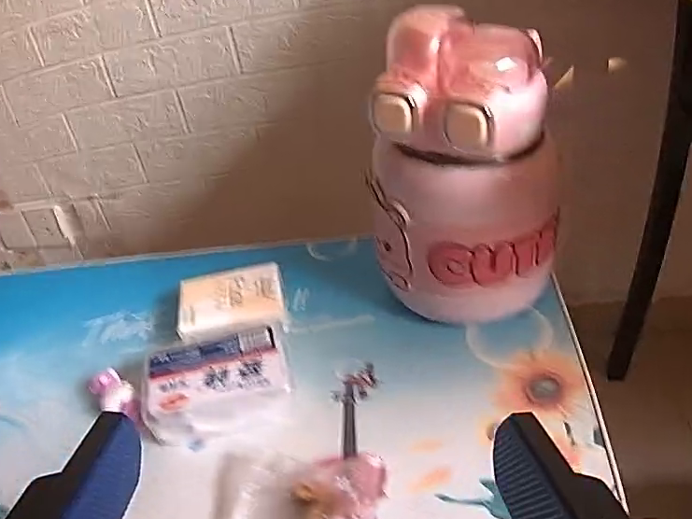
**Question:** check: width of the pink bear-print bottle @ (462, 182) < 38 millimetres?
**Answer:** no

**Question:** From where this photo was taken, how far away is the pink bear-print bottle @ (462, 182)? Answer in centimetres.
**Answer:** Its depth is about 25.7 centimetres.

